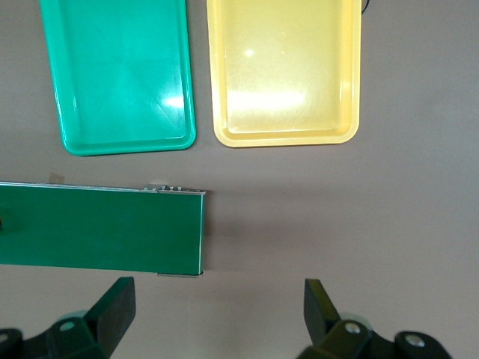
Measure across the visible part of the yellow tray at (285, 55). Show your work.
True size: about 26.5 cm
Edge pixels: (211, 73), (359, 73)
Apparent size = 359 - 211 = 148 px
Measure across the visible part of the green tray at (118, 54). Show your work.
True size: about 24.9 cm
Edge pixels: (52, 79), (189, 68)
Apparent size = sqrt((189 - 52)^2 + (79 - 68)^2) = 137 px
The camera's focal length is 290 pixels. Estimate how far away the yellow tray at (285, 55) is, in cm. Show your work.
Distance = focal length * true size / apparent size = 290 * 26.5 / 148 = 51.9 cm
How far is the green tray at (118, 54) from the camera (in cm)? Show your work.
Distance = focal length * true size / apparent size = 290 * 24.9 / 137 = 52.7 cm
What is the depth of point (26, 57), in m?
0.54
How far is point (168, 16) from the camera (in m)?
0.52
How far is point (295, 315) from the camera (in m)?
0.61
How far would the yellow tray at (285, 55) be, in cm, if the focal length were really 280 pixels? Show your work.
Distance = focal length * true size / apparent size = 280 * 26.5 / 148 = 50.1 cm
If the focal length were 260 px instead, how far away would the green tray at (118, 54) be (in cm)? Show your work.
Distance = focal length * true size / apparent size = 260 * 24.9 / 137 = 47.3 cm
